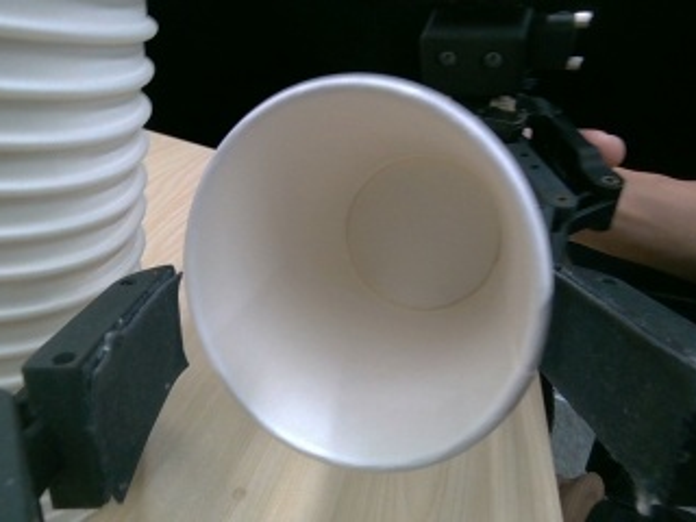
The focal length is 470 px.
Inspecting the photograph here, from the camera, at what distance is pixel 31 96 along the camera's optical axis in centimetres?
10.2

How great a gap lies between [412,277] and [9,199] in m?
0.117

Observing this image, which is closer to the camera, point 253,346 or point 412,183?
point 253,346

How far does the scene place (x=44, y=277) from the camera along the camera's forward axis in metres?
0.121

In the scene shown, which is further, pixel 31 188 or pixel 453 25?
pixel 453 25

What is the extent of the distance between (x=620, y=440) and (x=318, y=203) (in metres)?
0.090

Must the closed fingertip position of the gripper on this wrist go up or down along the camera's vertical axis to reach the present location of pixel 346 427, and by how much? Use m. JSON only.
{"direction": "down", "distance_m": 0.035}

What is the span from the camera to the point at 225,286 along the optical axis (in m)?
0.105

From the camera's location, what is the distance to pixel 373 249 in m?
0.158

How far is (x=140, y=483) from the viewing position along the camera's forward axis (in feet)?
0.653

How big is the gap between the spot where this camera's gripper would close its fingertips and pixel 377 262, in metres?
0.048

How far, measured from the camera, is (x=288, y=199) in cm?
11.8

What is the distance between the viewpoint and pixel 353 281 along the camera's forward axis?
0.159 m

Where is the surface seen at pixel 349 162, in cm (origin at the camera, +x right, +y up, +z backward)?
(0.0, 2.6, -12.5)

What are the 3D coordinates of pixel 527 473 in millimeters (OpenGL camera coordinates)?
(96, -114, -260)

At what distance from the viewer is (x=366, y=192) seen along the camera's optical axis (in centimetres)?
15.1

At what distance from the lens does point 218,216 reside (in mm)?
100

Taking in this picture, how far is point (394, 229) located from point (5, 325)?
116 millimetres

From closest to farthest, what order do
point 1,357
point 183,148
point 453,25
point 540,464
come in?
point 1,357 → point 453,25 → point 540,464 → point 183,148

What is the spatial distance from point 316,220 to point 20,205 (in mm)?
77

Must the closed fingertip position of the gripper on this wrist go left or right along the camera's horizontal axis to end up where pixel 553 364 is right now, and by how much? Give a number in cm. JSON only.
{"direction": "right", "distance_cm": 3.3}

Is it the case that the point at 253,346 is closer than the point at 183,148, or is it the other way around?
the point at 253,346

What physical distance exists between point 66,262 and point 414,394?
3.93 inches

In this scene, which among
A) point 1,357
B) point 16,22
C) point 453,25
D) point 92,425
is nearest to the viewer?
point 92,425

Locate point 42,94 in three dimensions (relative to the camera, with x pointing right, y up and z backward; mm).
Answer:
(-71, 39, -103)

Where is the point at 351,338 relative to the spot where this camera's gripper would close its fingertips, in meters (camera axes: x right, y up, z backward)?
(-0.002, -0.016, -0.024)

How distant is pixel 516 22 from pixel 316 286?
0.444ft
